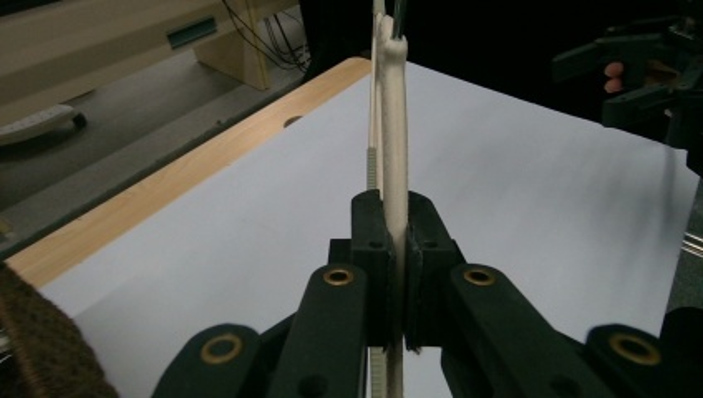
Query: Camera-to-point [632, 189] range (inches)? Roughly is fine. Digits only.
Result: 17
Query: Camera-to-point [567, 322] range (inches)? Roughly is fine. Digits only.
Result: 13
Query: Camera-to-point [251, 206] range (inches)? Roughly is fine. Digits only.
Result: 17
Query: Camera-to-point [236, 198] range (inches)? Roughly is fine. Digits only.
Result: 18
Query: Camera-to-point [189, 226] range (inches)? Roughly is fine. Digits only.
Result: 17
